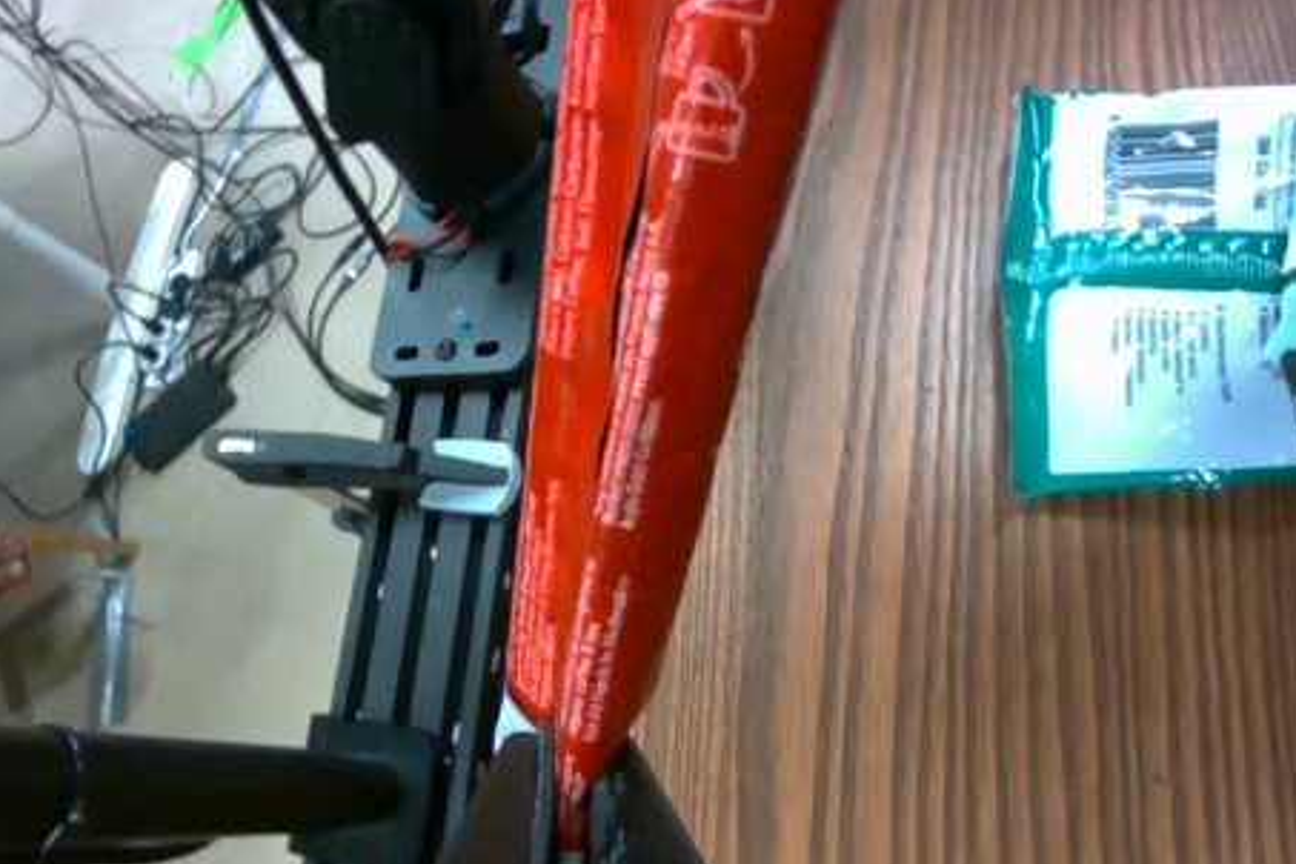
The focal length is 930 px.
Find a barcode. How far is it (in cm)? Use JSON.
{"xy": [1162, 153], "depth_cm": 29.2}
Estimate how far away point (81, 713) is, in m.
1.425
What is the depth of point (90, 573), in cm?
151.2
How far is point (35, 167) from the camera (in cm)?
195.3
